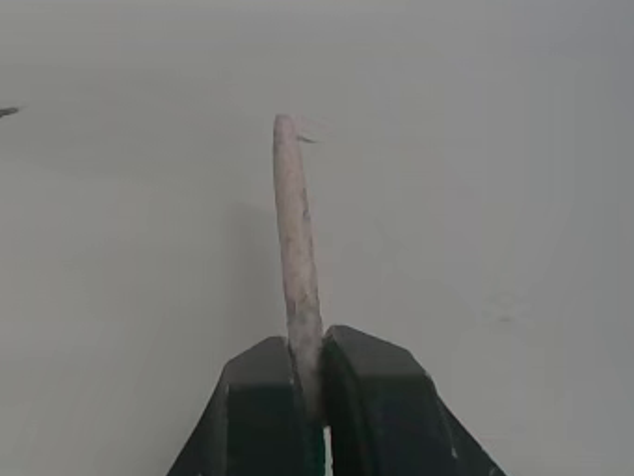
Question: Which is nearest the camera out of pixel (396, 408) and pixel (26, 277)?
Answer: pixel (396, 408)

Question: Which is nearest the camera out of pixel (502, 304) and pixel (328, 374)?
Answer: pixel (328, 374)

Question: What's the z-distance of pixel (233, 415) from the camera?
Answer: ~0.071 m

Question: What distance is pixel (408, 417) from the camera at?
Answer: ~0.071 m

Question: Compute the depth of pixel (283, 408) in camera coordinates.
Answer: ~0.073 m

